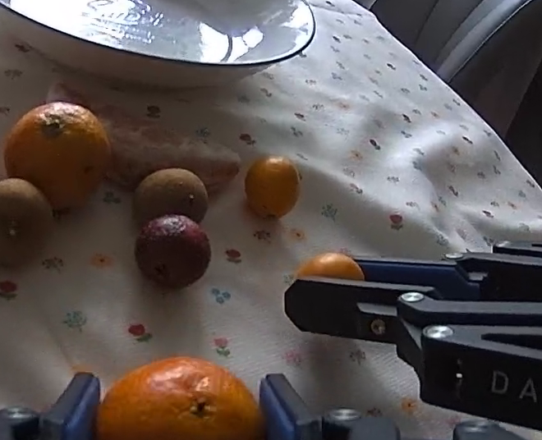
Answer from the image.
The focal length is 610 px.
Prompt: Compare the depth of the mandarin seen at column 181, row 436 and pixel column 250, row 320; which is closer to the camera?
Response: the mandarin seen at column 181, row 436

Prompt: From the camera's point of view, is pixel column 341, row 25 or pixel column 38, row 232 farther away?
Response: pixel column 341, row 25

Prompt: Distance from camera to pixel column 457, row 176 minus distance to pixel column 277, row 258: what is it?
Response: approximately 110 mm

Prompt: From this vantage point, how far off is pixel column 428, row 4?
Response: approximately 1203 mm

Prompt: the camera and pixel column 215, row 245 more than 100 mm apart? Yes or no?
Response: yes

